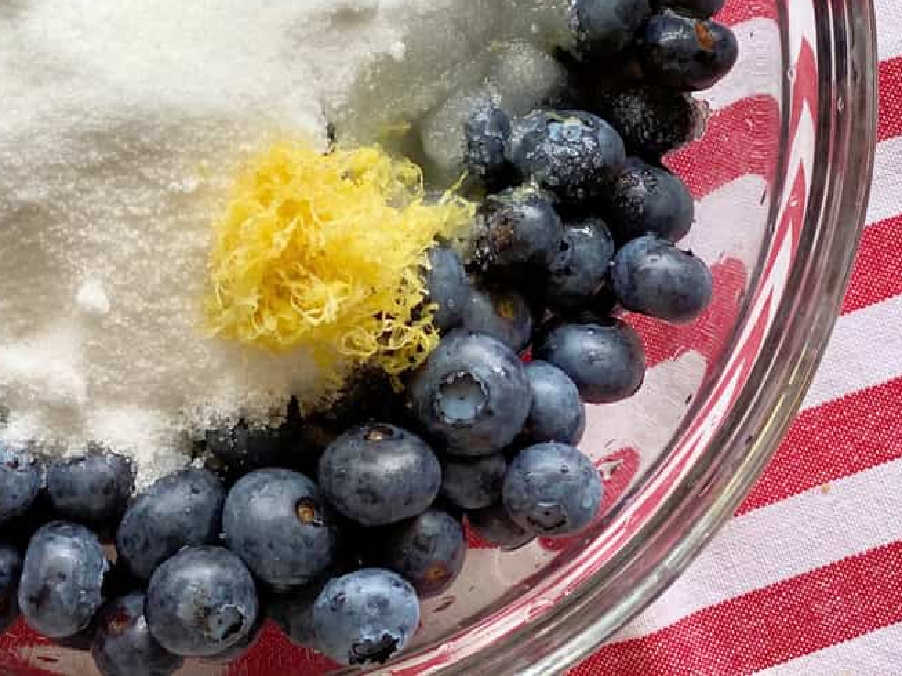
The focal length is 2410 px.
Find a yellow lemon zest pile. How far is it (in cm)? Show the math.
Pixel: (331, 257)
Endpoints: (213, 247), (428, 264)
Span in pixels = √((428 - 213)² + (264 - 247)²) = 216 px
Real span ≈ 2.8 cm
Depth = focal length · real span / span in pixels = 2410 · 2.8 / 216 = 31.2 cm
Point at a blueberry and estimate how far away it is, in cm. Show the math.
Pixel: (379, 475)
Endpoints: (320, 472), (439, 476)
Span in pixels = √((439 - 320)² + (476 - 472)²) = 119 px
Real span ≈ 1.6 cm
Depth = focal length · real span / span in pixels = 2410 · 1.6 / 119 = 32.4 cm
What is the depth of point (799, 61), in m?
0.366
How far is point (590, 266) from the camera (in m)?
0.335
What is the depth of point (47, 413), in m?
0.327
